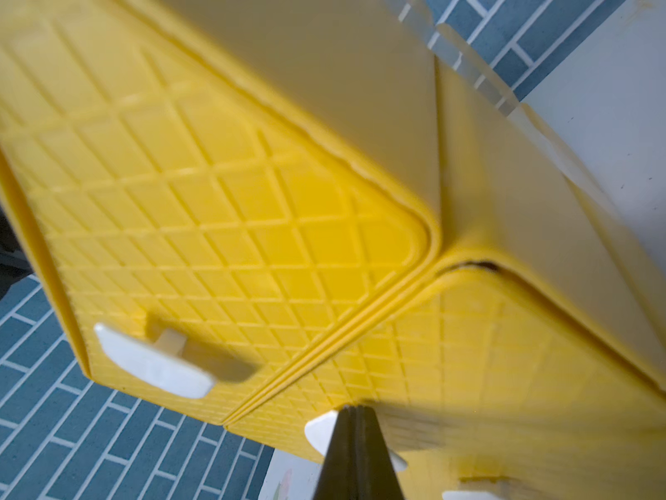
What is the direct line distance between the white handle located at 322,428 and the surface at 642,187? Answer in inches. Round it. about 9 inches
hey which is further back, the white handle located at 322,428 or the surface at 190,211 the white handle located at 322,428
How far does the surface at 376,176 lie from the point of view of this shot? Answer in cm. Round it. about 4 centimeters
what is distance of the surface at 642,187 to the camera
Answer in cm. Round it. about 17 centimeters
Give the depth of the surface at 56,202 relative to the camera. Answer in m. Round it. about 0.06 meters
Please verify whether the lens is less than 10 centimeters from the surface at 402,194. yep
